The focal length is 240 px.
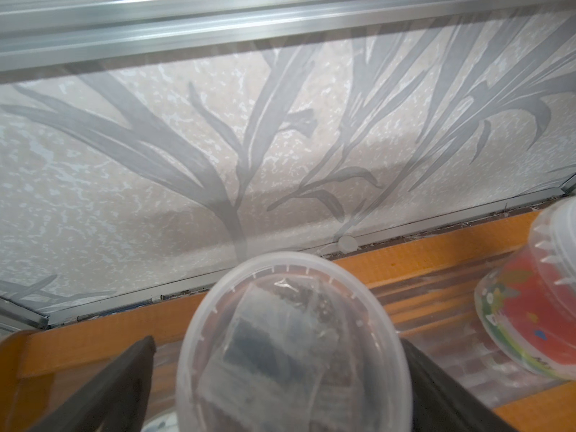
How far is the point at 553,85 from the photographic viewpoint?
1.287ft

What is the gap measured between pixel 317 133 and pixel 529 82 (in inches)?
12.58

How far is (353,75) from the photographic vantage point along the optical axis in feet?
0.91

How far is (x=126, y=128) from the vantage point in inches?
9.23

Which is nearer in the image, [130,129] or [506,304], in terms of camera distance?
[506,304]

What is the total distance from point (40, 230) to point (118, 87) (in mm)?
222

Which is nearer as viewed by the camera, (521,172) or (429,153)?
(429,153)

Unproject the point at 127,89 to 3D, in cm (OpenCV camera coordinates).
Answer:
(-14.8, -10.9, 21.1)

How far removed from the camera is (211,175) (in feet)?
1.02

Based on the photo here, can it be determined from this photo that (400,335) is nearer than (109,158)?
Yes

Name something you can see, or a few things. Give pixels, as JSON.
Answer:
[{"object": "end cup", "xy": [294, 336]}]

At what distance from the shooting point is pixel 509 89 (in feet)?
1.22

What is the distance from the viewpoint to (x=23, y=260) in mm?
311

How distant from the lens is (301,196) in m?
0.40

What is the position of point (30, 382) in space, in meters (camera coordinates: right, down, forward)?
(-0.133, 0.081, 0.115)

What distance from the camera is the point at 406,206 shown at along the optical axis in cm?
52.4

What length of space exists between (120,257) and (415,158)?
506 mm

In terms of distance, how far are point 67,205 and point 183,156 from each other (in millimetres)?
154
